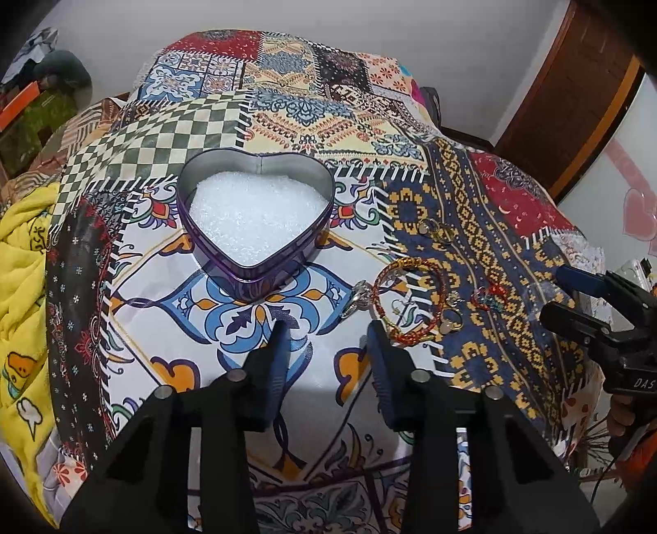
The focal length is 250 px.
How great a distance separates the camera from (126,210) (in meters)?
0.135

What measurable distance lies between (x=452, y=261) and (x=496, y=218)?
10.0 centimetres

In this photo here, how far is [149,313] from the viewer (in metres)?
0.109

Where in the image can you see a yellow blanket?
[25,267]

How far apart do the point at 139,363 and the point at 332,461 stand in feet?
0.346

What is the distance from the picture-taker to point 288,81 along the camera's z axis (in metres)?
0.427

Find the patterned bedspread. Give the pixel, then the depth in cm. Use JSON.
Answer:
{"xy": [164, 329], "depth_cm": 10.7}

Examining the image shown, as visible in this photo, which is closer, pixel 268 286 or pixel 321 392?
pixel 321 392

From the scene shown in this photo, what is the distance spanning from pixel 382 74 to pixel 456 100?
51.02 inches

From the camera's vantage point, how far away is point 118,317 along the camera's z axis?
0.331ft

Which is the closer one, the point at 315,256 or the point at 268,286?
the point at 268,286

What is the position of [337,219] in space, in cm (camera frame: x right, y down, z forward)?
(0.6, -3.3, 18.2)

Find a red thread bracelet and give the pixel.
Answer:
(491, 296)

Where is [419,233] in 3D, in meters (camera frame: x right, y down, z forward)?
(0.075, -0.026, 0.200)

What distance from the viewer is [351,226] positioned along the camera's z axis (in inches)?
7.21

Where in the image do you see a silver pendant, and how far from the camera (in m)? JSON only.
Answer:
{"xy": [357, 296], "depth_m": 0.150}

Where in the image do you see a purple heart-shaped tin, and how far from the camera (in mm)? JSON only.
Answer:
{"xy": [255, 218], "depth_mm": 136}

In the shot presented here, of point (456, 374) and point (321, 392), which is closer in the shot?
point (321, 392)

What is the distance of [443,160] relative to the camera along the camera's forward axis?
0.765 feet

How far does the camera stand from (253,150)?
0.186 m

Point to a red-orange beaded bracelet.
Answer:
[411, 300]

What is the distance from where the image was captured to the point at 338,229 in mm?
178

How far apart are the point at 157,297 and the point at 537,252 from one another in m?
0.308
